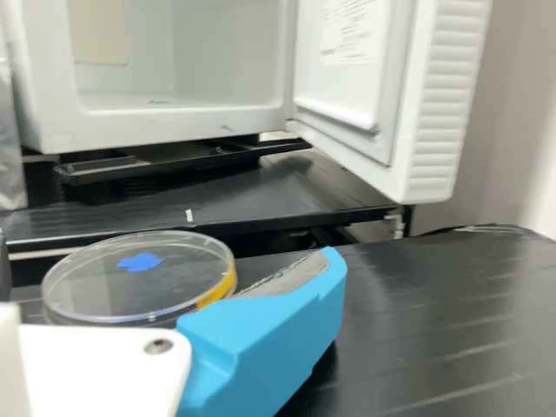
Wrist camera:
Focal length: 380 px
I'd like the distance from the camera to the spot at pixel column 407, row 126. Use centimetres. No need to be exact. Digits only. 23
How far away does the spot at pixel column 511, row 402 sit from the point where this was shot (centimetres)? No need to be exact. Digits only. 14
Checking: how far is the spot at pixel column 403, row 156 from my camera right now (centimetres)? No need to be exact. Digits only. 24
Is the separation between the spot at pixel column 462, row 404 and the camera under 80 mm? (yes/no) no
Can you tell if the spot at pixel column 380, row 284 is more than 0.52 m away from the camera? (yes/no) no
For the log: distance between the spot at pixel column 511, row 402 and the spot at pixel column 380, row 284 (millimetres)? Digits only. 83
